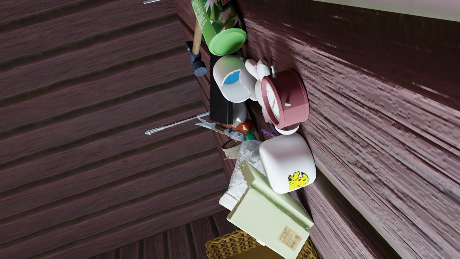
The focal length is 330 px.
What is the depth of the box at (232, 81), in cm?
68.5
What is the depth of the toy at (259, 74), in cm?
60.2
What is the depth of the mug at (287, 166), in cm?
56.5
